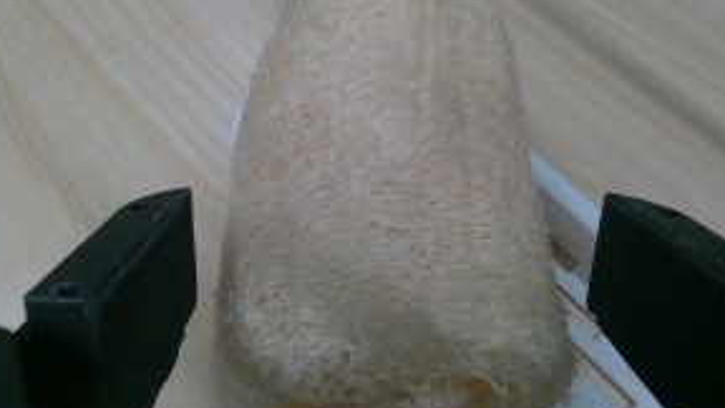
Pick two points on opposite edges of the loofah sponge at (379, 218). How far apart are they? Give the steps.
Real span: about 5.5 cm
Edges: (224, 250), (535, 188)
Apparent span = sqrt((535 - 224)^2 + (250 - 188)^2) = 317 px
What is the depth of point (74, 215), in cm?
14.7
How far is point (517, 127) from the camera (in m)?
0.102
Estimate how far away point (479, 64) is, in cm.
10.2
